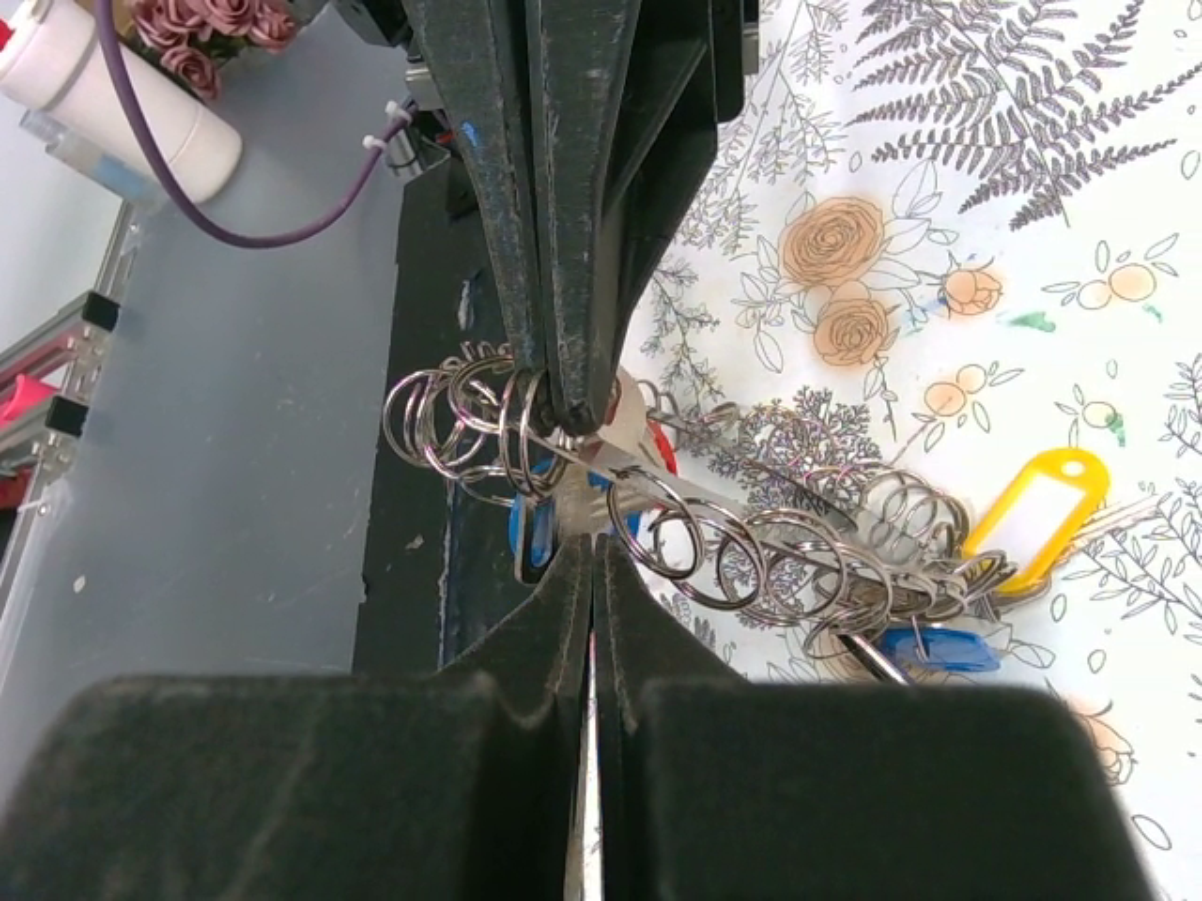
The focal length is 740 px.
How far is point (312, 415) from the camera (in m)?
0.430
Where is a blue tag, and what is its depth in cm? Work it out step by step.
Location: (953, 652)
Edge pixels: (880, 641), (995, 656)
Apparent size = sqrt((995 - 880)**2 + (656 - 641)**2) = 116 px
True size ~ 3.0 cm
Distance = focal length * true size / apparent size = 740 * 3.0 / 116 = 19.1 cm
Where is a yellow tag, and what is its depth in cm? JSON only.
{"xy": [1062, 487], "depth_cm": 20.8}
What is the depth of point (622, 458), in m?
0.153
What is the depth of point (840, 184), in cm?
28.5
